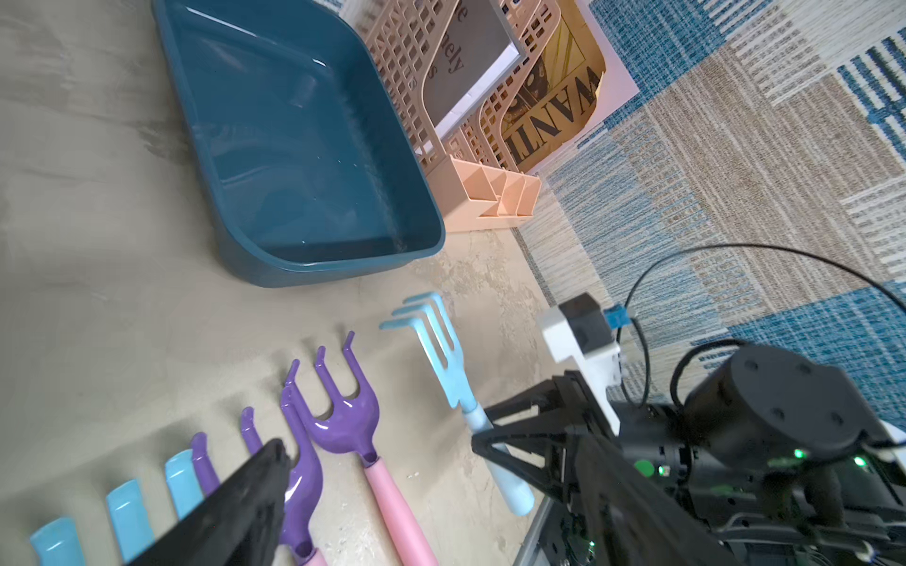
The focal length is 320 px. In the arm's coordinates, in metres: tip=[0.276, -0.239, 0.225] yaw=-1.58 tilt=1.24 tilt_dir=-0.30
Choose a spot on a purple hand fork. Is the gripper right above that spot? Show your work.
Purple hand fork: at (344, 433)
Going straight down, the gripper lands at: (248, 504)
Error right in the image ≈ 0.059 m
Error up in the image ≈ 0.051 m
Image right, in the arm's axes = (cos(yaw), sin(yaw)) = (cos(-1.58), sin(-1.58)) = (-0.009, -1.000)
Image up, in the arm's axes = (-sin(yaw), cos(yaw)) = (1.000, -0.009)
Move = error right × image right + error up × image up = 0.059 × (-0.009, -1.000) + 0.051 × (1.000, -0.009) = (0.050, -0.059) m
Target = tip + move = (0.276, -0.239) + (0.050, -0.059) = (0.326, -0.298) m
Distance to move = √(0.050² + (-0.059)²) = 0.077 m
Lined up (within 0.02 m)? 0.077 ≥ 0.02, so no
